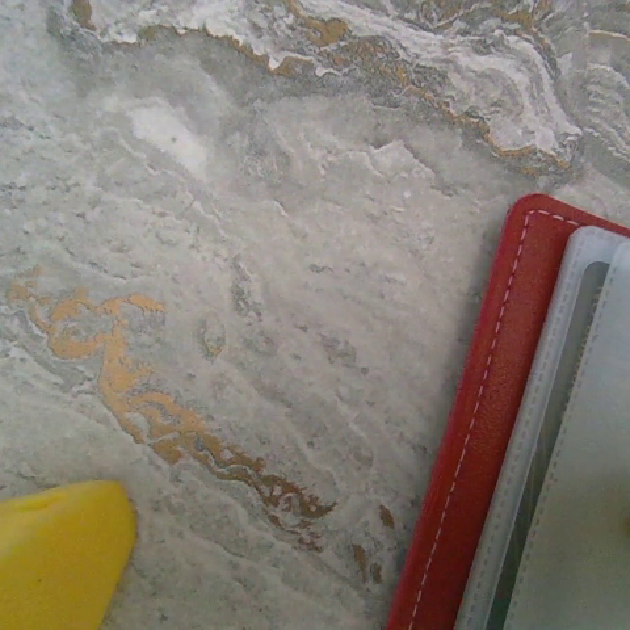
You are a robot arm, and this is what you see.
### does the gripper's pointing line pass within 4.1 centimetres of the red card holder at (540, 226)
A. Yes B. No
B

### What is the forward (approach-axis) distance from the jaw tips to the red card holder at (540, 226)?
29 millimetres

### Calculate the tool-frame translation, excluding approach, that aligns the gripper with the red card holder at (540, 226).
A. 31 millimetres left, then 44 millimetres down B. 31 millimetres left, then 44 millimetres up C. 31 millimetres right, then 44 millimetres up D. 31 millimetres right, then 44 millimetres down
C

